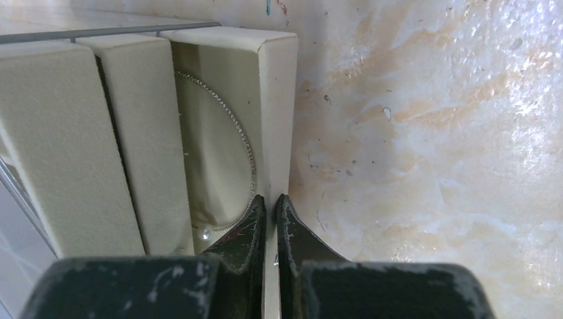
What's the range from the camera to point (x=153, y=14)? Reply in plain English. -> From the viewpoint of this photo, point (x=153, y=14) is 16.9 cm away.
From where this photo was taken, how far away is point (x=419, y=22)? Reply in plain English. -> The distance between the camera and point (x=419, y=22) comes out to 11.6 cm.
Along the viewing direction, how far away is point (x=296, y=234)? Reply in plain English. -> From the viewpoint of this photo, point (x=296, y=234) is 9.2 cm away.
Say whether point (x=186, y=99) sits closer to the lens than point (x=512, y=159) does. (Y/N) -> N
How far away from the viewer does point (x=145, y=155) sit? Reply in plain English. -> The camera sees point (x=145, y=155) at a depth of 12.8 cm.
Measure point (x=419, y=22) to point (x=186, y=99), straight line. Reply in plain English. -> From point (x=419, y=22) to point (x=186, y=99) it is 12.4 cm.
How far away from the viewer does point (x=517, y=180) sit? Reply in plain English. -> The z-distance from the camera to point (x=517, y=180) is 12.5 cm.
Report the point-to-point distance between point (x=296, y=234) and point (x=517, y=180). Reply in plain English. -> Measured point to point, point (x=296, y=234) and point (x=517, y=180) are 10.6 cm apart.
